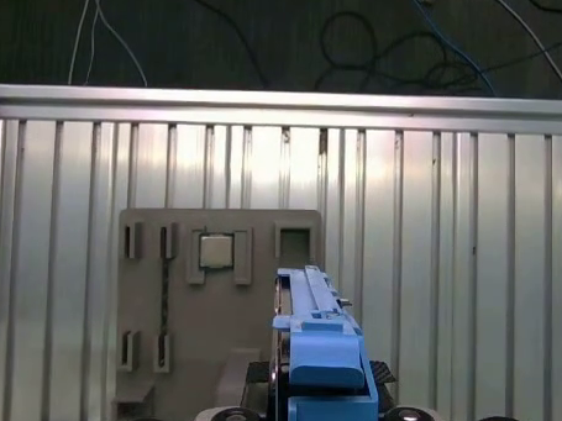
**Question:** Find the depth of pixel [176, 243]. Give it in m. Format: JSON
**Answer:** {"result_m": 0.498}

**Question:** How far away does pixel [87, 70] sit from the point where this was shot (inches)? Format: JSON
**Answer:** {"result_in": 54.0}

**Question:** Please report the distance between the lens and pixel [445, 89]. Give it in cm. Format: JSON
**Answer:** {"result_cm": 136.4}

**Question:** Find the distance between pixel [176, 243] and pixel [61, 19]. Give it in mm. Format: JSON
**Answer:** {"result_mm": 1173}

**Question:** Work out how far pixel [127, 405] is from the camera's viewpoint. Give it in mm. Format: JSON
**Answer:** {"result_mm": 471}

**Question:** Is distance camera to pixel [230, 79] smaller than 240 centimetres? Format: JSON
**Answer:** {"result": true}

